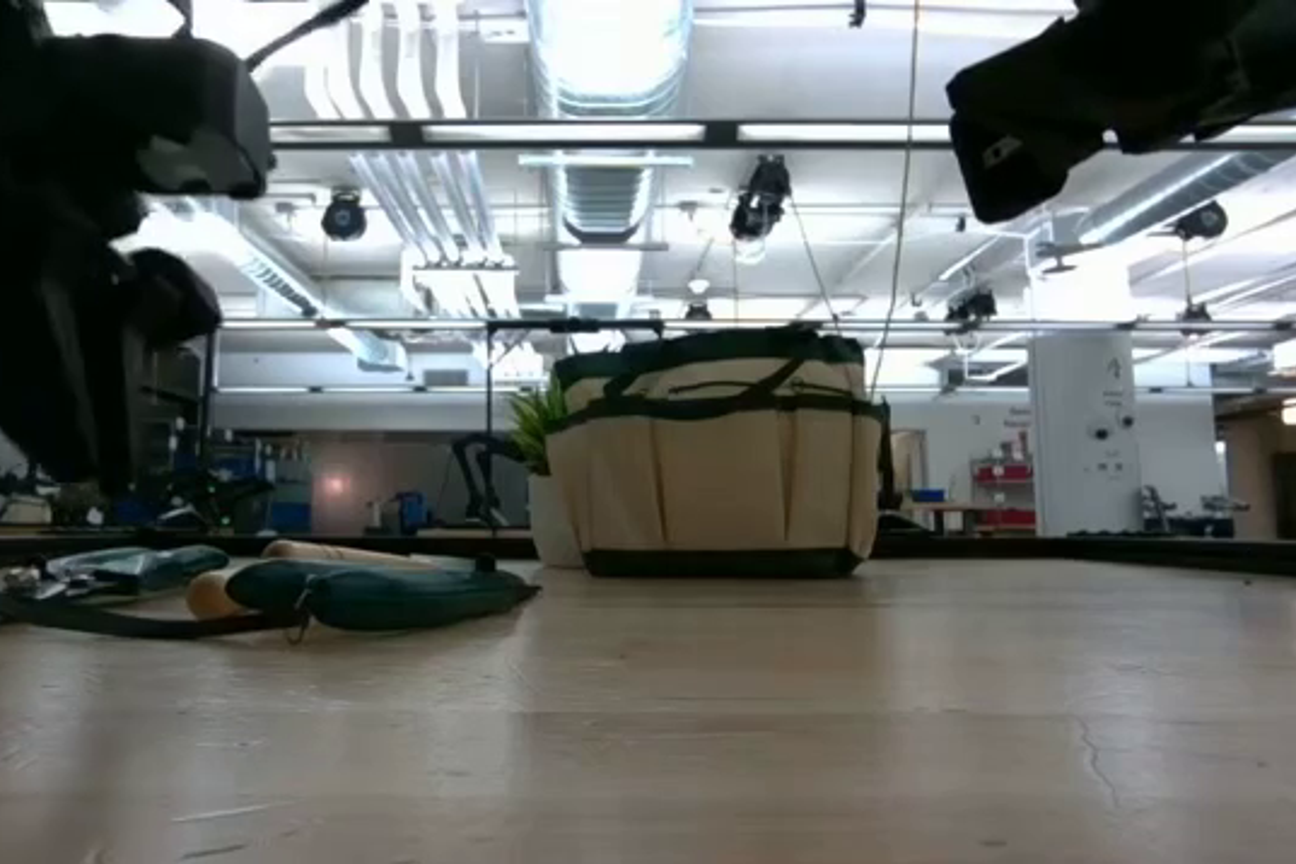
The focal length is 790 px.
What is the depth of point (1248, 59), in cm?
30.1
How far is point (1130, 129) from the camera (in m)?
0.337
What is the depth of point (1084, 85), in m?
0.293
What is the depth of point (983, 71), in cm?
29.7
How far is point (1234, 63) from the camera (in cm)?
28.4
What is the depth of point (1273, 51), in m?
0.303
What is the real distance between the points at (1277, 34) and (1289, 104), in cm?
4.8
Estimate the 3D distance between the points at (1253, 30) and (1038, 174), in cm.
9.3
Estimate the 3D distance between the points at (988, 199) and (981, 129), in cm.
3.8
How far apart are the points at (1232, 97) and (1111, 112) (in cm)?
5.1
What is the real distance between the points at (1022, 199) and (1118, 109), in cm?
7.9
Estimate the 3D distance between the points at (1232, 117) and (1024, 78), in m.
0.111
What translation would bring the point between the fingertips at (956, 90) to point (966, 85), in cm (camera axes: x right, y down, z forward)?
0.1, 0.0, -0.5
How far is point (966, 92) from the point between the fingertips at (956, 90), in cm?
0.6
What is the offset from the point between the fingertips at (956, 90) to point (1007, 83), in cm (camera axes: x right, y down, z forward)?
1.6, 0.0, -0.6
